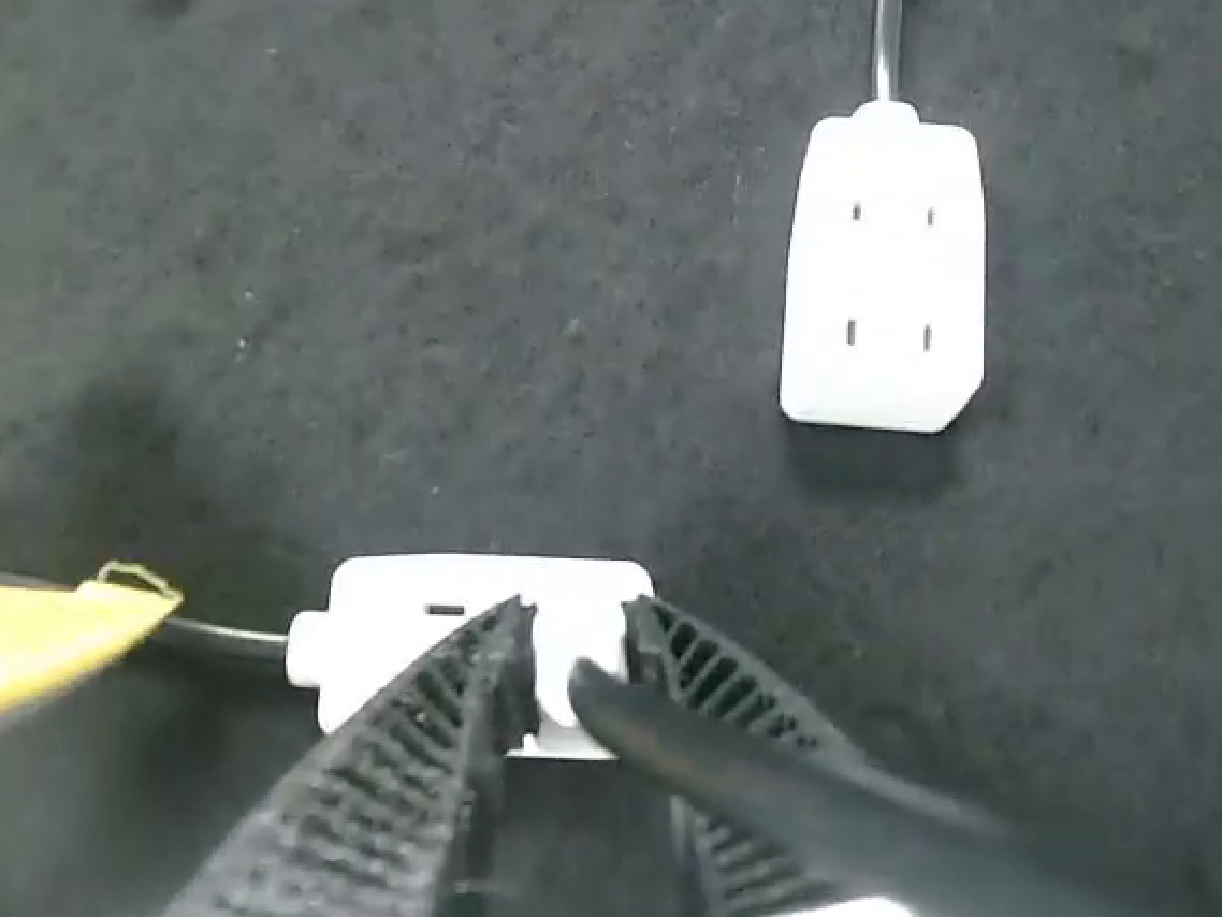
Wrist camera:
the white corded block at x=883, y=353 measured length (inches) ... 2
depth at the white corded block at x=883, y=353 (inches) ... 6
